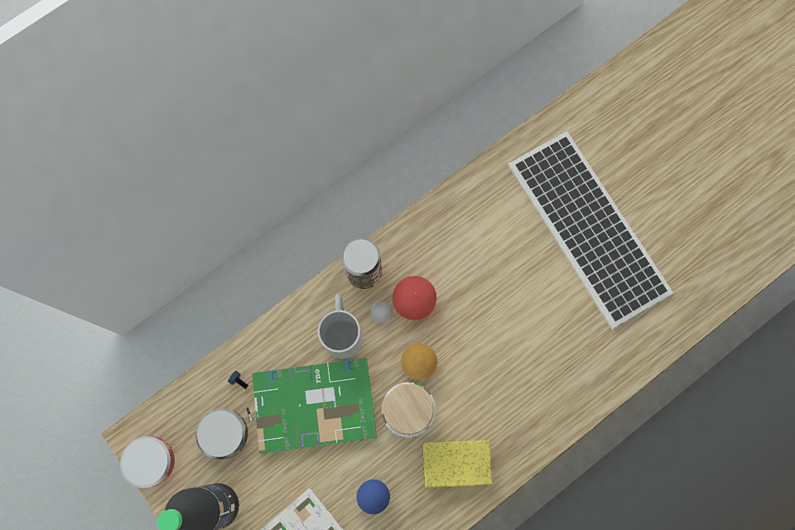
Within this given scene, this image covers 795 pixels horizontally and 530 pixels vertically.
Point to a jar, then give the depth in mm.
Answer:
[408, 410], 1314 mm

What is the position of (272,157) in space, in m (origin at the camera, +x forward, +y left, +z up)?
(1.829, 0.282, 0.243)

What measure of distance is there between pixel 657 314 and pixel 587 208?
22.9 centimetres

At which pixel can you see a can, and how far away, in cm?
(221, 434), 137.4 cm

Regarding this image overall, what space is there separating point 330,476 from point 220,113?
0.69 metres

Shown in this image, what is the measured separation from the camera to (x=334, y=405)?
1.40 m

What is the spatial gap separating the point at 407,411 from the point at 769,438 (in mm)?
565

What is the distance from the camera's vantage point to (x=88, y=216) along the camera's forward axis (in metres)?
1.50

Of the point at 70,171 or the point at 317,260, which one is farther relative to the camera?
the point at 317,260

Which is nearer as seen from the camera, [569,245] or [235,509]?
[235,509]

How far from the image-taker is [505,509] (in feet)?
6.74

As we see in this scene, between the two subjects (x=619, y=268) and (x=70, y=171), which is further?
(x=619, y=268)

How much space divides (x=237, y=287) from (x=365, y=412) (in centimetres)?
89.7

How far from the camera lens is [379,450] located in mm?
1402

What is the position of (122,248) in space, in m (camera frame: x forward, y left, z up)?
(1.711, 0.581, 0.034)

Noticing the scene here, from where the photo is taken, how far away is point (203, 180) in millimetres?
1692

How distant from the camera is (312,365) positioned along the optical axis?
55.62 inches

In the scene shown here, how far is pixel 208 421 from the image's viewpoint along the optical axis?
4.525 ft

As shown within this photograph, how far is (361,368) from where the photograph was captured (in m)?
1.41
